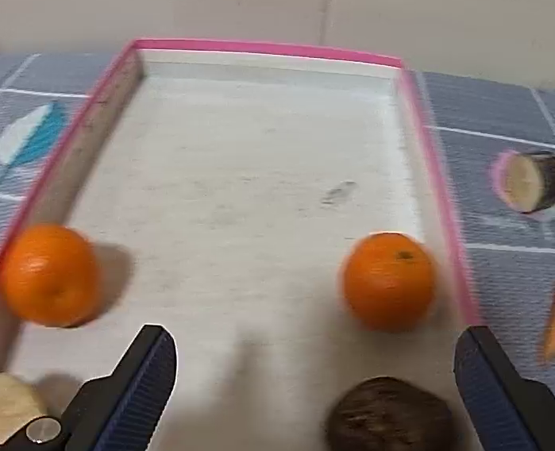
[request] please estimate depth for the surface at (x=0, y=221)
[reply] 229 mm
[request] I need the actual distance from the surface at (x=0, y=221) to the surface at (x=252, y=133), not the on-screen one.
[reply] 153 mm
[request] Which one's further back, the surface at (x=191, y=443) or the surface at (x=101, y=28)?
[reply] the surface at (x=101, y=28)
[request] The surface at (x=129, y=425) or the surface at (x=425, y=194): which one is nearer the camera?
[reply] the surface at (x=129, y=425)
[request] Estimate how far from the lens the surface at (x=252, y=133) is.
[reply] 285 mm
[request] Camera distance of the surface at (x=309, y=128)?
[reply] 291 mm
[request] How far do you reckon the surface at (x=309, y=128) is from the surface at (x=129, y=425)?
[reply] 232 mm
